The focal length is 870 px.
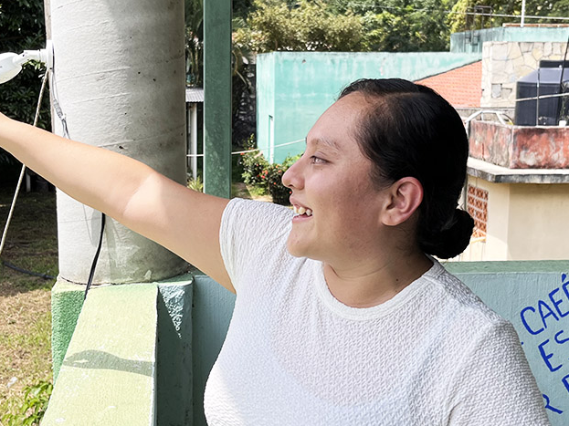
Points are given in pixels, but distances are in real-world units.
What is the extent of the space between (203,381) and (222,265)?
0.99 metres

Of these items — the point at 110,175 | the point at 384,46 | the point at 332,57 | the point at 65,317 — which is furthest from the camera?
the point at 384,46

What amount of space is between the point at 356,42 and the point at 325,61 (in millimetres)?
9822

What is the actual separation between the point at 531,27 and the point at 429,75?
496 centimetres

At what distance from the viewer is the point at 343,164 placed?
1.39 metres

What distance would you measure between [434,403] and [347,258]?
0.28 m

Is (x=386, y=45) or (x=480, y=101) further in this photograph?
(x=386, y=45)

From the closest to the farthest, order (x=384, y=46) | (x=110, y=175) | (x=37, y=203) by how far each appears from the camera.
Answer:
(x=110, y=175), (x=37, y=203), (x=384, y=46)

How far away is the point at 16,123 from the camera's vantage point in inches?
75.3

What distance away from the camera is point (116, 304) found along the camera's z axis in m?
2.38

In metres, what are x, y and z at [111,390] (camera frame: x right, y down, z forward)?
(-0.37, 0.38, 1.87)

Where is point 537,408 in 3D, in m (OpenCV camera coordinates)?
(0.35, 0.27, 1.23)

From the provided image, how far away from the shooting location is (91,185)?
184 cm

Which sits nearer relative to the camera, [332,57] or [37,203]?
[37,203]

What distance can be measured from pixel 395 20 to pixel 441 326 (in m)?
37.6

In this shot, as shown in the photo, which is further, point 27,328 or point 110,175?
point 27,328

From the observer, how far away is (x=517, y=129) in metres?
9.99

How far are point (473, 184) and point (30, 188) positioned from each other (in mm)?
6193

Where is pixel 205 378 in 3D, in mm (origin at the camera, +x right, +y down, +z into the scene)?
(-239, 502, 2656)

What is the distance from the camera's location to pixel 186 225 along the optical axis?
5.84 ft

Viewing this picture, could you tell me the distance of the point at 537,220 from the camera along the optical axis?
10.3 meters

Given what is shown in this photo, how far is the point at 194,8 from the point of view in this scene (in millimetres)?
15226

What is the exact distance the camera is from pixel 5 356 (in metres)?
6.04
